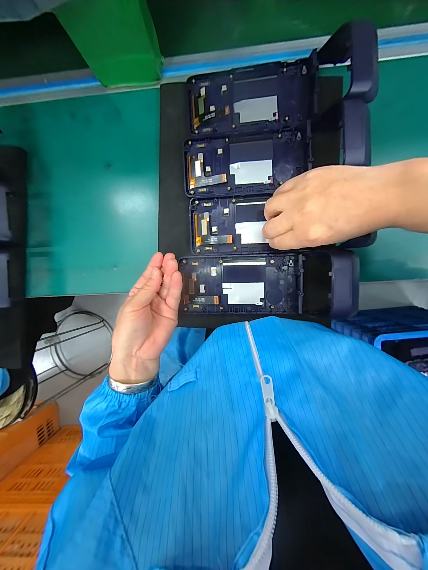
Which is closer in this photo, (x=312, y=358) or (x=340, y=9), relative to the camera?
(x=312, y=358)

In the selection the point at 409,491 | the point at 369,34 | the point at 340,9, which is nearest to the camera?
the point at 409,491

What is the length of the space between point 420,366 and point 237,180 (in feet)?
2.785

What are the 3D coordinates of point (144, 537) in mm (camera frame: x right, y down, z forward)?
(-47, 171, 137)

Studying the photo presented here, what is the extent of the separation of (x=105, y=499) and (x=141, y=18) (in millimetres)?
454

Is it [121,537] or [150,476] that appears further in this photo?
[150,476]

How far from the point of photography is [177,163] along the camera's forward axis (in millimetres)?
282

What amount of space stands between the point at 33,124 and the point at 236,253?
37.5 cm

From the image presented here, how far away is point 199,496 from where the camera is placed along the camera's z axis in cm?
14.5

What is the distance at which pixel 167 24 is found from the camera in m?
0.314

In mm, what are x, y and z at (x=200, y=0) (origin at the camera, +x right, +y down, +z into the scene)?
(-20, -428, 303)

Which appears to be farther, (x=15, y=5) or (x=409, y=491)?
(x=15, y=5)

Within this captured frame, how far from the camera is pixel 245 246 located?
0.275m

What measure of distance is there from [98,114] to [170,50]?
0.168 m

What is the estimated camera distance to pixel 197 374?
221 mm

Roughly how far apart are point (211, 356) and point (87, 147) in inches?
14.39

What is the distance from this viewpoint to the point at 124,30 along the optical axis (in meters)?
0.229

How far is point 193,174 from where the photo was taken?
279 millimetres

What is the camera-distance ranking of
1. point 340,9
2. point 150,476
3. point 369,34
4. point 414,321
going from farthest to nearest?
1. point 414,321
2. point 340,9
3. point 369,34
4. point 150,476

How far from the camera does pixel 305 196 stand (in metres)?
0.185

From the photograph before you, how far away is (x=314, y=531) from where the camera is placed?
121 millimetres

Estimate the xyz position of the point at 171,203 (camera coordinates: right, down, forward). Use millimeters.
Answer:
(-61, -117, 290)

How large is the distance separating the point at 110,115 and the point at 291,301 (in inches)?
15.21
